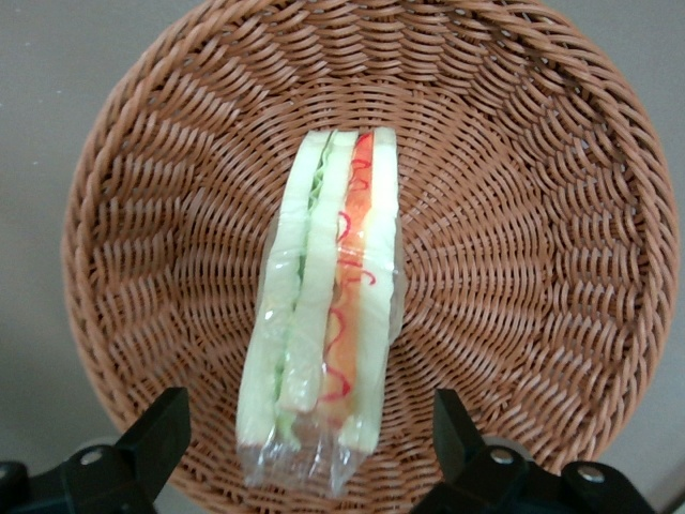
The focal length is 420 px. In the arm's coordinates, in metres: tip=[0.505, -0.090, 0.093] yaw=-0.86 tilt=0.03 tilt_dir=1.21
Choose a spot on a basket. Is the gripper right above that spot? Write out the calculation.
Basket: at (538, 206)
Where the gripper would land: (314, 395)
Error right in the image: about 0.122 m
Error up in the image: about 0.072 m
Image right, in the arm's axes = (cos(yaw), sin(yaw)) = (cos(-0.86), sin(-0.86)) = (0.652, -0.758)
Image up, in the arm's axes = (-sin(yaw), cos(yaw)) = (0.758, 0.652)
Move = error right * image right + error up * image up = 0.122 * (0.652, -0.758) + 0.072 * (0.758, 0.652) = (0.134, -0.046) m
New position = tip + move = (0.505, -0.090) + (0.134, -0.046) = (0.639, -0.136) m
Distance to move = sqrt(0.134^2 + (-0.046)^2) = 0.142 m
Lined up (within 0.02 m)? 0.142 >= 0.02, so no
